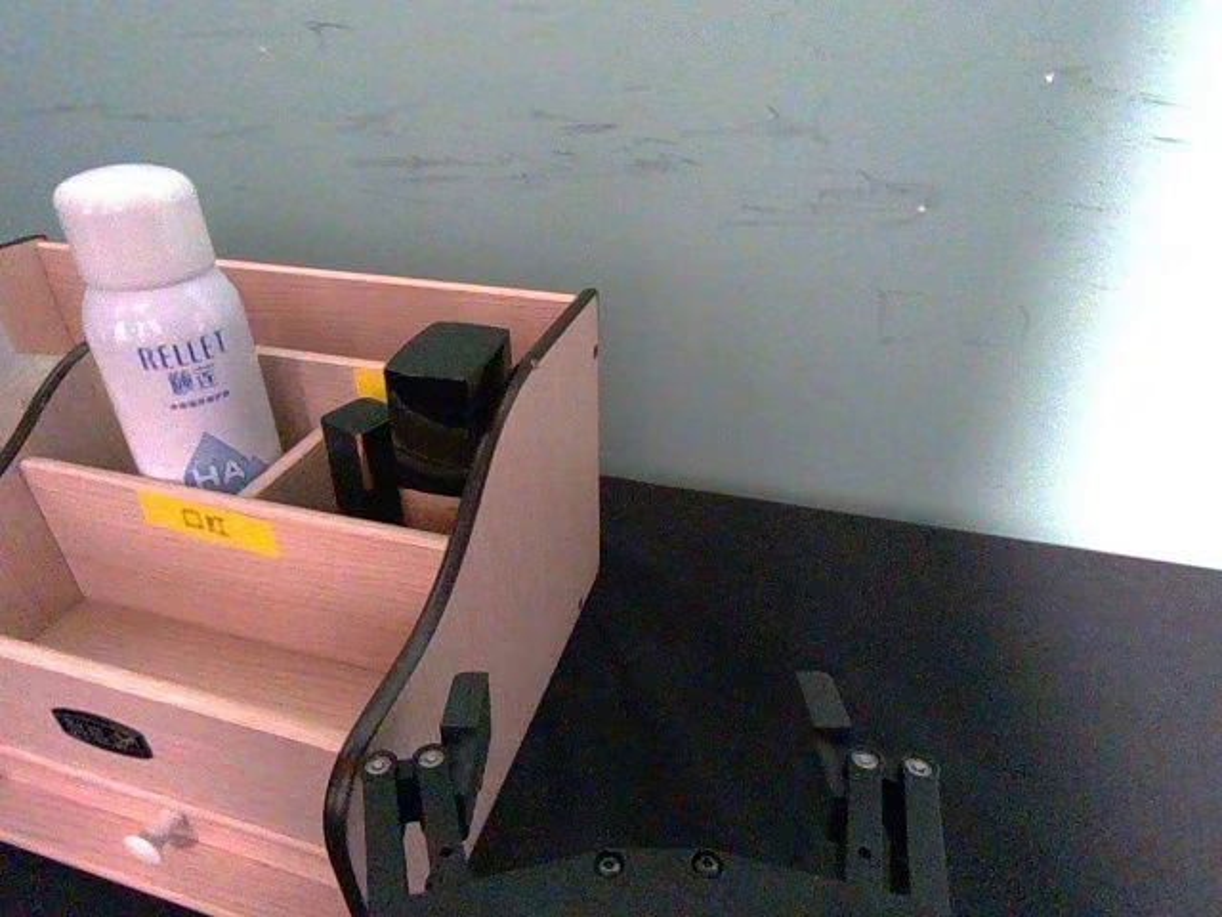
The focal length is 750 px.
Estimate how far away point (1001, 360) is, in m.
0.35
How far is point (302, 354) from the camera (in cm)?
26.7
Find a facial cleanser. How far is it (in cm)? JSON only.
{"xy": [174, 344], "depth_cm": 21.6}
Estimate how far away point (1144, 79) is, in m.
0.28
